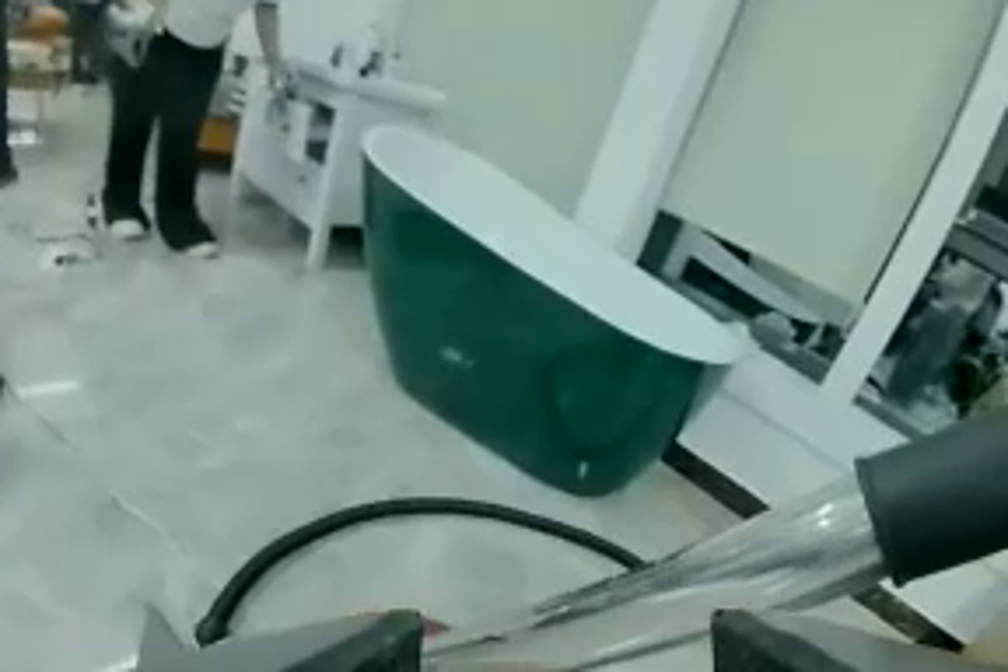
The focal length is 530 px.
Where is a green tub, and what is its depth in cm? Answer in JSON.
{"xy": [523, 330], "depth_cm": 124.5}
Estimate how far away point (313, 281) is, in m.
1.92
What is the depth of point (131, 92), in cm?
147.1
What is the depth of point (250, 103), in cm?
220.8
